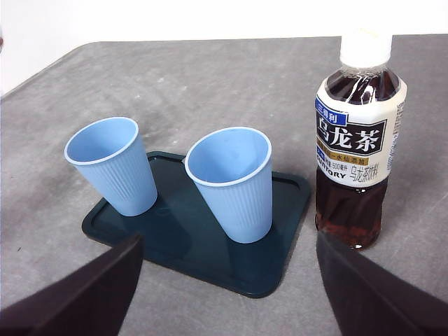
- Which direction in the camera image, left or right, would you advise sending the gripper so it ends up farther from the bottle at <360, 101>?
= left
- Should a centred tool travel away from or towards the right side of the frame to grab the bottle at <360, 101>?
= towards
